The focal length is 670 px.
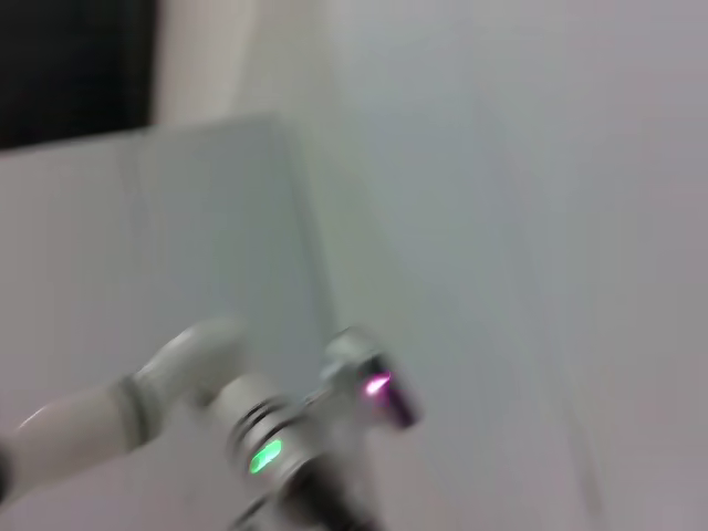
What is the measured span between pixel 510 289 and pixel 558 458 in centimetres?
21.2

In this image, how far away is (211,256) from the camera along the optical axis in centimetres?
157.9

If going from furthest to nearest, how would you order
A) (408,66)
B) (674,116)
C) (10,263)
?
(10,263)
(408,66)
(674,116)

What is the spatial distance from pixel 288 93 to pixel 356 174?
15.84 inches

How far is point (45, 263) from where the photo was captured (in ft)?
5.001

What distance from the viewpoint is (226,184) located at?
5.327 ft

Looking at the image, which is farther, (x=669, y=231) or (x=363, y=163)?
(x=363, y=163)

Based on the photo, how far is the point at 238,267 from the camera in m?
1.581

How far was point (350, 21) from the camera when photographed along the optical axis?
1157 millimetres

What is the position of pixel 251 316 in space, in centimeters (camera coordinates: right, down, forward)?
(-25.5, 11.5, 155.4)

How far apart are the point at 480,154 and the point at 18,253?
114.3 centimetres

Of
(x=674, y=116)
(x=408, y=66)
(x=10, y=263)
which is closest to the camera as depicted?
(x=674, y=116)

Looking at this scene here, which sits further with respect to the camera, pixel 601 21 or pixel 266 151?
pixel 266 151

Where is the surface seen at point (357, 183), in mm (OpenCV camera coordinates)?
(-7, -158, 1252)

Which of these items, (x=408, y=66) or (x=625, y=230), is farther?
(x=408, y=66)

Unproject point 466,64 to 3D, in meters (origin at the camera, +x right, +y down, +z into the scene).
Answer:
(0.132, -0.256, 0.850)

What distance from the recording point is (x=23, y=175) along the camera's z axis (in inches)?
61.30

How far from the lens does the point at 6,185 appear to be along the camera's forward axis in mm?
1546

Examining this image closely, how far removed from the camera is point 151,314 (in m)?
1.530

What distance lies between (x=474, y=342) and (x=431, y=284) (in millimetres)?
130

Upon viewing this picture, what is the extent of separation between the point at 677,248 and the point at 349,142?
29.89 inches

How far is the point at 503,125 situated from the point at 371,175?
16.58 inches

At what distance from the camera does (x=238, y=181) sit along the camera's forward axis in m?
1.627
